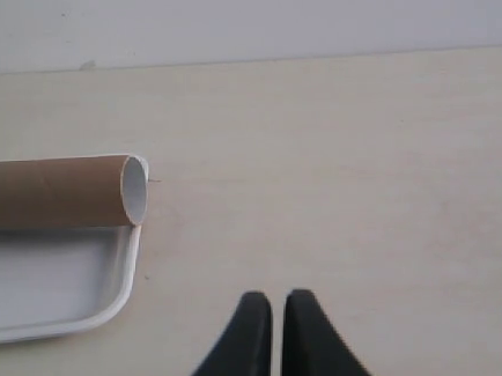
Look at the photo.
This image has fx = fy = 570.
Looking down the gripper's axis, the fingertips are behind the roll by 240 mm.
To line the gripper up with the roll, it needs to move 131 mm left.
